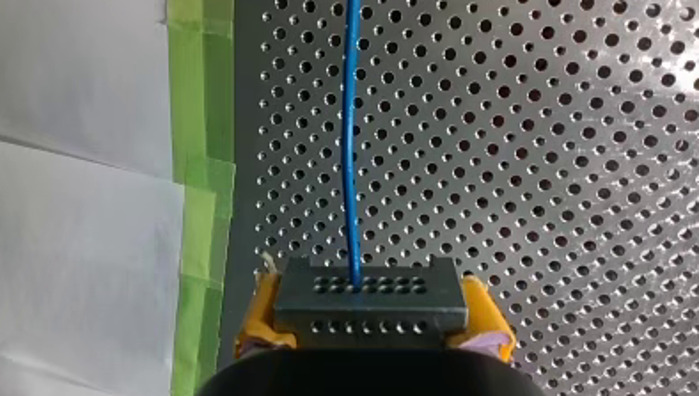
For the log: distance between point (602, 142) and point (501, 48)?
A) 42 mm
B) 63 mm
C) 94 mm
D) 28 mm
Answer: C
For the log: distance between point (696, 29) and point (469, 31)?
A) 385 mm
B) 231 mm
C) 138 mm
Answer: C
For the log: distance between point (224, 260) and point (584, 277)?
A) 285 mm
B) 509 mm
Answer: A
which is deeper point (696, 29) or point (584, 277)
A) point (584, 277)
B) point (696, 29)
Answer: A
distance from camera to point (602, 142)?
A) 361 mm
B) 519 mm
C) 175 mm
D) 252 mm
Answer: A
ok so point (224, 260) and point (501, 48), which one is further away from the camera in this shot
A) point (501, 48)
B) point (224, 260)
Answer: B
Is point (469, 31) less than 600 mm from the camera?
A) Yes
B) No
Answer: A
